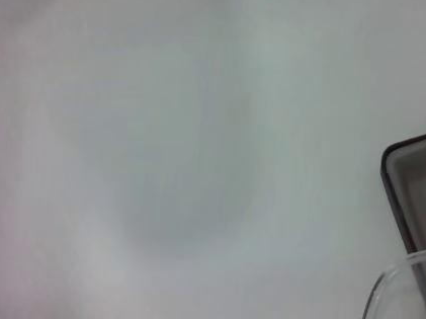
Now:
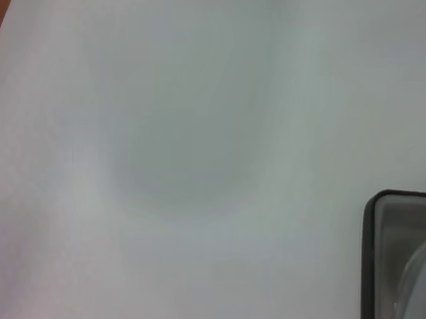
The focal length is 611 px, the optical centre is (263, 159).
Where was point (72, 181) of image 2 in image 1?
[92, 260]
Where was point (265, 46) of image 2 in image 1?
[231, 61]
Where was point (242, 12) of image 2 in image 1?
[198, 39]
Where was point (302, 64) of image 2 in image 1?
[272, 63]
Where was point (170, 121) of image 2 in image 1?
[165, 168]
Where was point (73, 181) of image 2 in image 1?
[93, 260]
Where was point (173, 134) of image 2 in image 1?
[171, 179]
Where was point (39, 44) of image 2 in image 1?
[24, 145]
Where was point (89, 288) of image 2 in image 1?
out of view
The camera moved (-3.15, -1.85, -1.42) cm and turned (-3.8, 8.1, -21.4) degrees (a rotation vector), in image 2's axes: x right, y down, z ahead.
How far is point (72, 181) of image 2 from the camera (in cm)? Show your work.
In image 1: (92, 260)
Lens distortion: small
Corrected for the turn = (92, 260) rotated by (3.8, -8.1, 21.4) degrees = (-22, 135)
Disparity in x = -22 - 72 = -94 px
Pixels from centre = -22 - 263 = -285 px
Depth = (focal length * move right - pixels from centre * move ahead) / disparity = (611 * (-3.15) - (-285) * (-1.42)) / (-94) = (-1924.65 - 404.7) / (-94) = -2329.35 / (-94) = 24.8 cm
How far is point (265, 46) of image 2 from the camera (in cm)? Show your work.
In image 1: (231, 61)
Lens distortion: small
Corrected for the turn = (231, 61) rotated by (3.8, -8.1, 21.4) degrees = (191, -3)
Disparity in x = 191 - 265 = -74 px
Pixels from centre = 191 - 263 = -72 px
Depth = (focal length * move right - pixels from centre * move ahead) / disparity = (611 * (-3.15) - (-72) * (-1.42)) / (-74) = (-1924.65 - 102.24) / (-74) = -2026.89 / (-74) = 27.4 cm
